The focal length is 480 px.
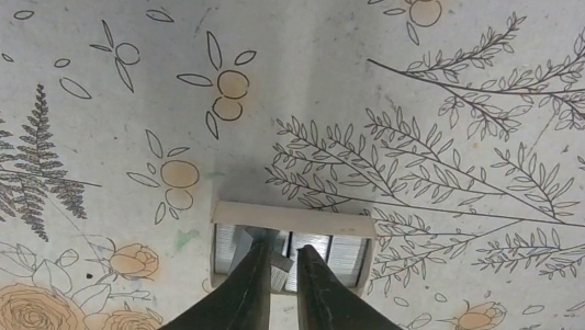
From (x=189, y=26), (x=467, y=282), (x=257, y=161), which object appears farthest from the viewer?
(x=467, y=282)

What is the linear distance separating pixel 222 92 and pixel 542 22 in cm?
9.4

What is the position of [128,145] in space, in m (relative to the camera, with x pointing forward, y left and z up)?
(0.154, 0.053, 0.006)

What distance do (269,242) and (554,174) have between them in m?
0.099

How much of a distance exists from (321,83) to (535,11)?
6.2cm

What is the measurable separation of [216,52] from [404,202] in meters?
0.080

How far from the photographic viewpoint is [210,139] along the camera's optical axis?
15.3cm

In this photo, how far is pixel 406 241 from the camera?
17.3cm

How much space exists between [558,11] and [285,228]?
102mm

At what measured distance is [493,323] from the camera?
0.194 m

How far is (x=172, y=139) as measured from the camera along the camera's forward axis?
15.3 cm

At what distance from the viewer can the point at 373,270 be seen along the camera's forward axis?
180mm

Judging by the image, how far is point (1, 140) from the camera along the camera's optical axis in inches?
6.01

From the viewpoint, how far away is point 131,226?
0.556 feet

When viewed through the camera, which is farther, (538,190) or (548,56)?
(538,190)

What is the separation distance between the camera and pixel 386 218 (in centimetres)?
16.8

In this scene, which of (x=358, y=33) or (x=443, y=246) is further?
(x=443, y=246)

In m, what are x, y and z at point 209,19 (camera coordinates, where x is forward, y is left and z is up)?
(0.135, 0.023, 0.041)

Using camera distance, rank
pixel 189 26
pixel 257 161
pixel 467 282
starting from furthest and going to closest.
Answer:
pixel 467 282 > pixel 257 161 > pixel 189 26

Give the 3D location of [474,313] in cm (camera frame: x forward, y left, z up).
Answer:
(19.1, -7.4, -6.1)

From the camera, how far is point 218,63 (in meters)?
0.141

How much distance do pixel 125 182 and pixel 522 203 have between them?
0.137 meters

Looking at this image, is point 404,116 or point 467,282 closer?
point 404,116
